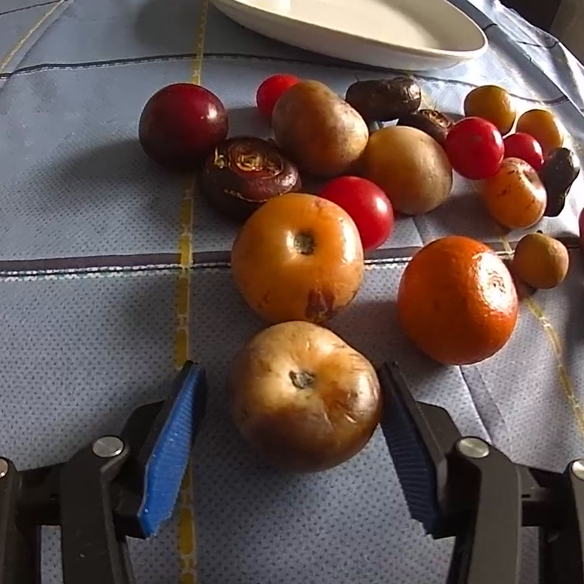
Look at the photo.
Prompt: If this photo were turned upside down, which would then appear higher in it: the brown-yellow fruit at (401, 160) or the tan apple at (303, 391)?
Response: the tan apple

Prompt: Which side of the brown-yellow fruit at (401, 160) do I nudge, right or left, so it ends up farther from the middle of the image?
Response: left

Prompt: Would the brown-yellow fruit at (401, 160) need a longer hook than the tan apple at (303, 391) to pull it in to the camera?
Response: yes

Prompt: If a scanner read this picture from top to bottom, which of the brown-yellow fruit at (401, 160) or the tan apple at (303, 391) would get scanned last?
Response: the tan apple

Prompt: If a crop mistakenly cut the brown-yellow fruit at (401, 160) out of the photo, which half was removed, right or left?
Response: right

